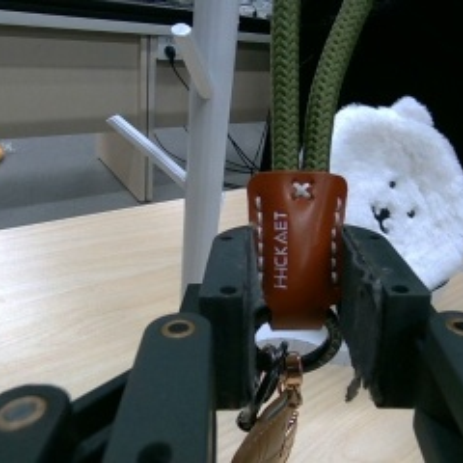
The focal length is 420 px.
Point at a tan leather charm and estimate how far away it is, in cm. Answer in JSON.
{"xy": [296, 199], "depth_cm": 10.1}
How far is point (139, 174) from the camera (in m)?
1.651
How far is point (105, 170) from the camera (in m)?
1.912
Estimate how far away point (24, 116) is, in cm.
129.4
